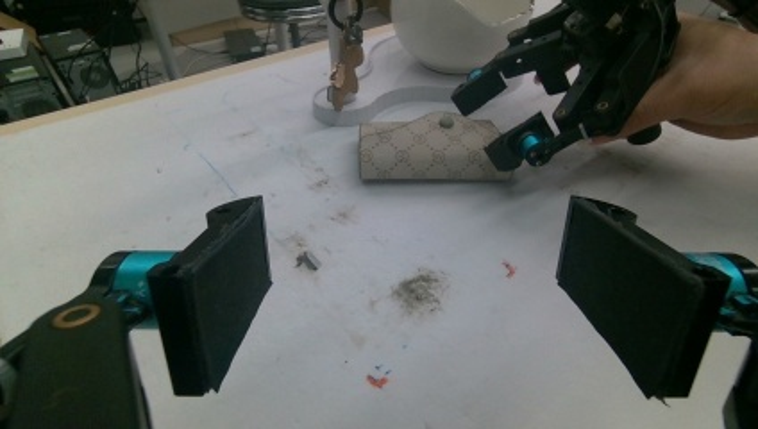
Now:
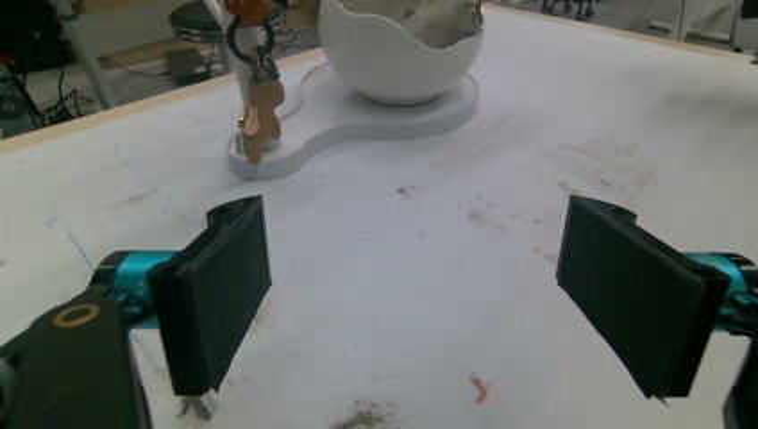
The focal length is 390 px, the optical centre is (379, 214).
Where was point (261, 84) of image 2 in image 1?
[349, 47]
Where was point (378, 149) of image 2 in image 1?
[435, 108]
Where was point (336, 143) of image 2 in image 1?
[400, 102]
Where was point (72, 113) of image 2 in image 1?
[143, 85]
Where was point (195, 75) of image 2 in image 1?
[252, 54]
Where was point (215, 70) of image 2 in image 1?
[270, 50]
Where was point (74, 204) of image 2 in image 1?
[200, 136]
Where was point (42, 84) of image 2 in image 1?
[121, 58]
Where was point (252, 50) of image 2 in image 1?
[346, 19]
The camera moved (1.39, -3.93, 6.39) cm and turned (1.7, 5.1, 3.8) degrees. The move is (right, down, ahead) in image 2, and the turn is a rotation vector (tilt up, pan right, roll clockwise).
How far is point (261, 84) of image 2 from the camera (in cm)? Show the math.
In image 1: (349, 47)
Lens distortion: small
Without the rotation = (349, 47) rotated by (-1.7, -5.1, -3.8) degrees = (304, 62)
Parallax in x = 304 − 261 = 43 px
Pixels from centre = 304 − 379 = -75 px
Depth = (focal length × move right − pixels from centre × move ahead) ÷ parallax = (390 × 1.39 − (-75) × 6.39) ÷ 43 = (542.1 − (-479.25)) ÷ 43 = 1021.35 ÷ 43 = 23.8 cm
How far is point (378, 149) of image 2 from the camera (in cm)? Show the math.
In image 1: (435, 108)
Lens distortion: small
Without the rotation = (435, 108) rotated by (-1.7, -5.1, -3.8) degrees = (393, 119)
Parallax in y = 119 − 149 = -30 px
Pixels from centre = 119 − 214 = -95 px
Depth = (focal length × move down − pixels from centre × move ahead) ÷ parallax = (390 × (-3.93) − (-95) × 6.39) ÷ (-30) = (-1532.7 − (-607.05)) ÷ (-30) = -925.65 ÷ (-30) = 30.9 cm
